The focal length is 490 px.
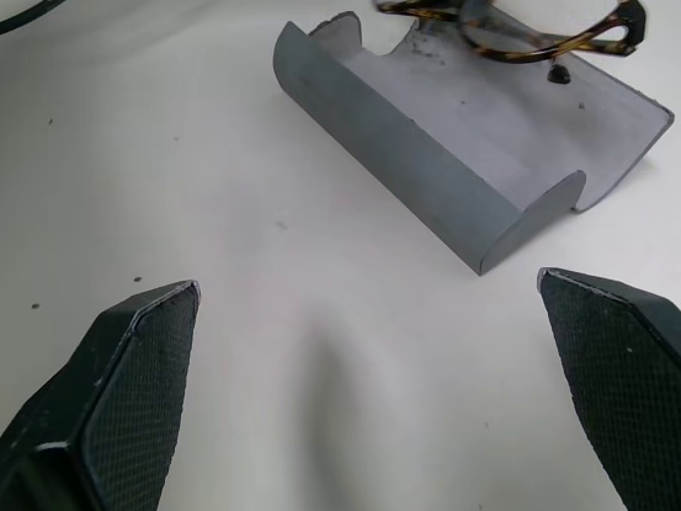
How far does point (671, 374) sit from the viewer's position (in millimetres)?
66

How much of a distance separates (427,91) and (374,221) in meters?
0.097

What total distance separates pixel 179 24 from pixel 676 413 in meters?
0.304

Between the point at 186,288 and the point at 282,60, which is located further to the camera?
the point at 282,60

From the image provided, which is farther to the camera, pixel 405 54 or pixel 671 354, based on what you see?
pixel 405 54

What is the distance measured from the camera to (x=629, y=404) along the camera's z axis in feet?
0.242

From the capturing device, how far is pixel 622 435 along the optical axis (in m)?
0.075

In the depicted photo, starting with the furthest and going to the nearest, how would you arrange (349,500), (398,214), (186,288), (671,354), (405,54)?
(405,54)
(398,214)
(349,500)
(186,288)
(671,354)

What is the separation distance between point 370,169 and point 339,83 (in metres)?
0.040

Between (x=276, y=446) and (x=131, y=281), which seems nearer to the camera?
(x=276, y=446)

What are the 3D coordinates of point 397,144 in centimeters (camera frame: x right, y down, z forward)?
(2.3, -4.5, 19.9)

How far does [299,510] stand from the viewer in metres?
0.137

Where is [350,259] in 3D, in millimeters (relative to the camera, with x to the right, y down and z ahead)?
(4, 1, 195)

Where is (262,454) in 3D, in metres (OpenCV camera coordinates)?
(-0.024, 0.061, 0.146)

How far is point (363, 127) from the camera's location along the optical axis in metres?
0.209

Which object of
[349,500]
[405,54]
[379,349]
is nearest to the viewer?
[349,500]

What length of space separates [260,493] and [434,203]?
0.391 feet

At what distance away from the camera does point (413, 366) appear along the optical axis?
167 millimetres

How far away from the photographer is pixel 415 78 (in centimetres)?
26.8

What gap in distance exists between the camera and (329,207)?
0.212 meters

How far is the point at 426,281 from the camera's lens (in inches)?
7.49

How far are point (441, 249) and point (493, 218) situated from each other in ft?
0.100
